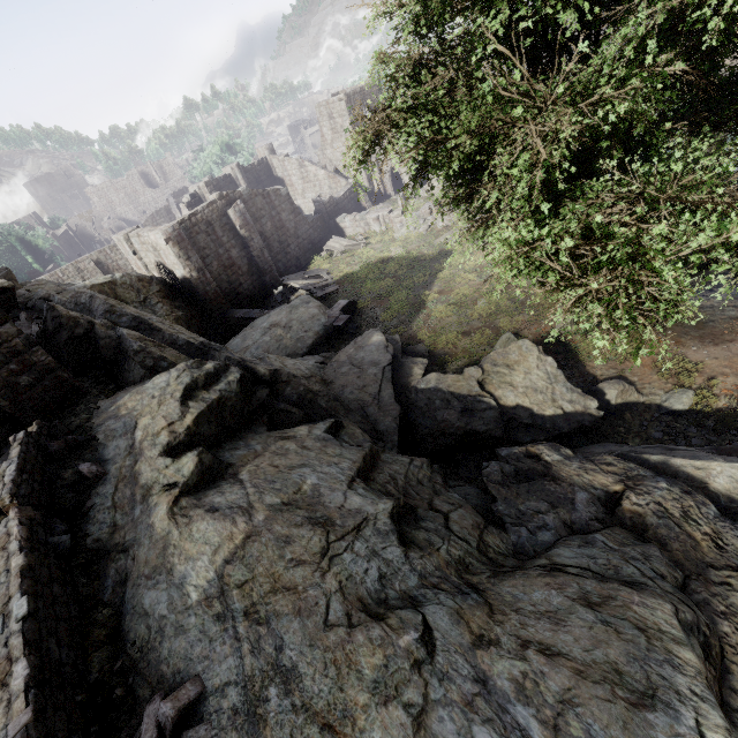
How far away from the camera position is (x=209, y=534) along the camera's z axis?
4.82 meters

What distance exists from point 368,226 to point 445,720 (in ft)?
106

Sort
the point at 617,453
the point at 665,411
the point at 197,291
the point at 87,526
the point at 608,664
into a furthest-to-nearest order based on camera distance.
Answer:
the point at 197,291 → the point at 665,411 → the point at 617,453 → the point at 87,526 → the point at 608,664

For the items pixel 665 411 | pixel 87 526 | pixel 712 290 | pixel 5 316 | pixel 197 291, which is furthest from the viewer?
pixel 197 291

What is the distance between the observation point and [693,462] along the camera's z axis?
6.33 meters

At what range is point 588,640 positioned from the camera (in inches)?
129

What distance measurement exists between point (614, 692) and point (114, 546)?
20.4 feet

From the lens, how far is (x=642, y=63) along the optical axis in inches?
261

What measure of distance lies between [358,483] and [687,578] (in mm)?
4153

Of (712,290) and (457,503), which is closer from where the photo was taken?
(457,503)

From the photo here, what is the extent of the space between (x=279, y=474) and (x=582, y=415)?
25.2 ft

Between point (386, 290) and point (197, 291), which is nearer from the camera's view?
point (386, 290)

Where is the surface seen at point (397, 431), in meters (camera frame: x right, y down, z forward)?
(0.80, 1.79, 10.50)

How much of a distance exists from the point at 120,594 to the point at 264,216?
27.0 m

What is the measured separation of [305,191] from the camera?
38.5m

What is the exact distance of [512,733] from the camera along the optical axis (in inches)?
111

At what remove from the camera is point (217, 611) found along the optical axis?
4.13 metres

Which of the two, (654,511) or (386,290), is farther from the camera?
(386,290)

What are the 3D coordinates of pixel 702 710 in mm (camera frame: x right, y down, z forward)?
(2502, 2563, 2766)

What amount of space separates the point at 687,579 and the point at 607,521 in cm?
106

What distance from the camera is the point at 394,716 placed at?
3037 millimetres

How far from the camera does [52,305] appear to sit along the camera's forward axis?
10305 mm

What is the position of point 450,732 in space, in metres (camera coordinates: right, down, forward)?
(0.64, 2.87, 2.91)
